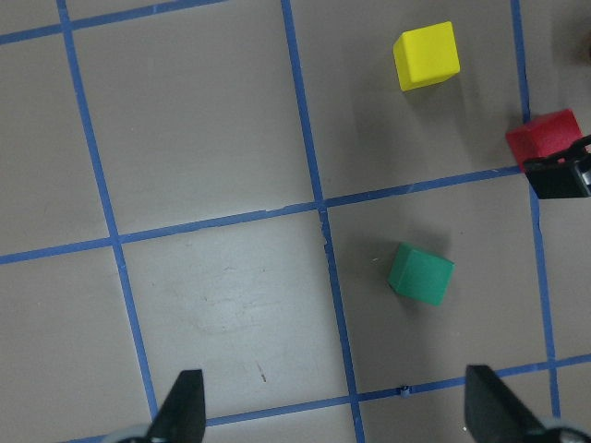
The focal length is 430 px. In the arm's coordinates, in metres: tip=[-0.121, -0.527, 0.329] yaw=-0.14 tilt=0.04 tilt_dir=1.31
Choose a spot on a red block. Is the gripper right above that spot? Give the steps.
Red block: at (550, 133)
Spot straight below the gripper: (309, 250)
Offset right in the picture ≈ 0.242 m
Offset up in the picture ≈ 0.122 m
Picture right, in the arm's axes = (cos(yaw), sin(yaw)) = (cos(-0.14), sin(-0.14)) = (0.990, -0.140)
Picture up, in the arm's axes = (-sin(yaw), cos(yaw)) = (0.140, 0.990)
Move = offset right × picture right + offset up × picture up = 0.242 × (0.990, -0.140) + 0.122 × (0.140, 0.990) = (0.257, 0.087) m
Target = tip + move = (-0.121, -0.527) + (0.257, 0.087) = (0.136, -0.440) m
Distance to move = √(0.257² + 0.087²) = 0.271 m
Lined up (within 0.02 m)? 0.271 ≥ 0.02, so no
